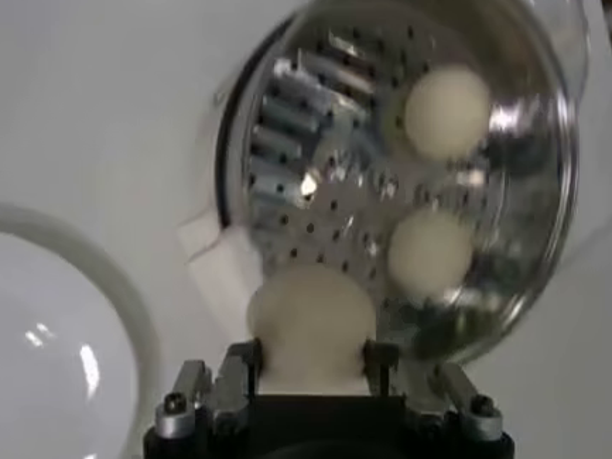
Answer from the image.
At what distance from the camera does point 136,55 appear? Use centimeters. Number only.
44.8
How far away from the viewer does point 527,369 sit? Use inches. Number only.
23.9
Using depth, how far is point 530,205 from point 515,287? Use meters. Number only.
0.072
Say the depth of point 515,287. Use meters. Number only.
0.392
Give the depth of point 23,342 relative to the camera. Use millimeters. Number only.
424
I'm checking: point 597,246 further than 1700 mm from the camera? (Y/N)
N.
